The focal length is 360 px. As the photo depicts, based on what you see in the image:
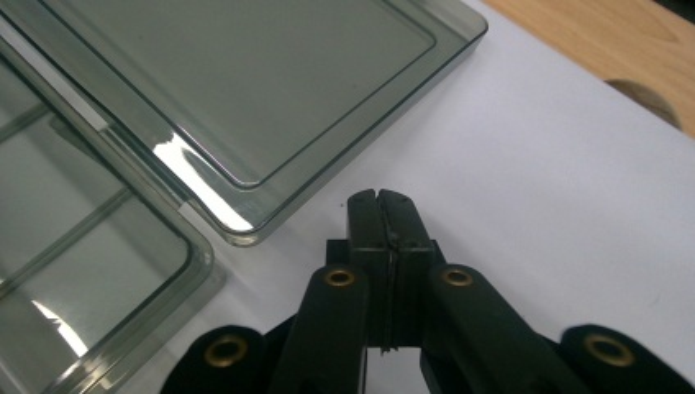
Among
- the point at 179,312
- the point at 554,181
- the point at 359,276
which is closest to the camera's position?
the point at 359,276

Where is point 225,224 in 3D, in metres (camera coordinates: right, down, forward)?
(-0.042, 0.009, 0.122)

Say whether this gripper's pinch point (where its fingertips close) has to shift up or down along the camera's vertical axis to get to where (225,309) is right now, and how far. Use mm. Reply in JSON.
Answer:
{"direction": "down", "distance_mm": 30}

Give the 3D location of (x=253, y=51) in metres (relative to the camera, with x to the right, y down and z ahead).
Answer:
(-0.039, -0.061, 0.149)

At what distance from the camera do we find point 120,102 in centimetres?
13.4

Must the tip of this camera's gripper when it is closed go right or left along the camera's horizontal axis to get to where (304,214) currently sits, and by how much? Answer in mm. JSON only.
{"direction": "left", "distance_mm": 24}

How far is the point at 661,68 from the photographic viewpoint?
188 millimetres

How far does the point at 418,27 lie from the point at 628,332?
143 mm

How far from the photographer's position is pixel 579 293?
0.410 ft

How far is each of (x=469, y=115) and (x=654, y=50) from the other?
0.133 meters

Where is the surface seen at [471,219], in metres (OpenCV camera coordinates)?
(0.046, 0.008, 0.131)

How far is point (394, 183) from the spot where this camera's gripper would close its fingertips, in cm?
2.6

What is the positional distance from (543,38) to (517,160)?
0.308 ft

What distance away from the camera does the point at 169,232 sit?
0.120 metres

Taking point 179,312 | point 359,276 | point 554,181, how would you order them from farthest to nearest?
1. point 554,181
2. point 179,312
3. point 359,276

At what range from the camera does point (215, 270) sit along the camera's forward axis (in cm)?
11.7

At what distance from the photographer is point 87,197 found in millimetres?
122

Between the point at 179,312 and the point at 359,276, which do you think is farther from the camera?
the point at 179,312

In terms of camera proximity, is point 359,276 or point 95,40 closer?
point 359,276

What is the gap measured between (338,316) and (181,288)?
75 mm

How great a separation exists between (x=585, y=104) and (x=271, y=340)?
0.530 feet

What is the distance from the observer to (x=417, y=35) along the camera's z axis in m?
0.156

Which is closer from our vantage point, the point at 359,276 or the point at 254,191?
the point at 359,276

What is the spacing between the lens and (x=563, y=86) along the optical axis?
155 millimetres

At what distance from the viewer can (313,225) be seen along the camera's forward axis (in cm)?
12.6

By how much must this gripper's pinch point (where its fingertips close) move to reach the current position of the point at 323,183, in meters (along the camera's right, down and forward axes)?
(-0.017, -0.012, 0.021)
